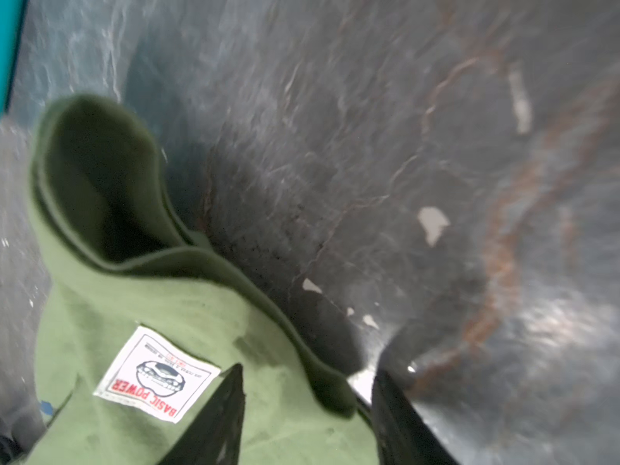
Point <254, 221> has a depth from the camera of 10.4 centimetres.
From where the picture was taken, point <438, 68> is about 6.7 centimetres away.
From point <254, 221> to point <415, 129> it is 6.5 centimetres.
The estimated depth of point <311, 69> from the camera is 8.1 centimetres.
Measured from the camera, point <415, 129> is 7.3 centimetres away.
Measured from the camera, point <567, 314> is 6.7 centimetres away.
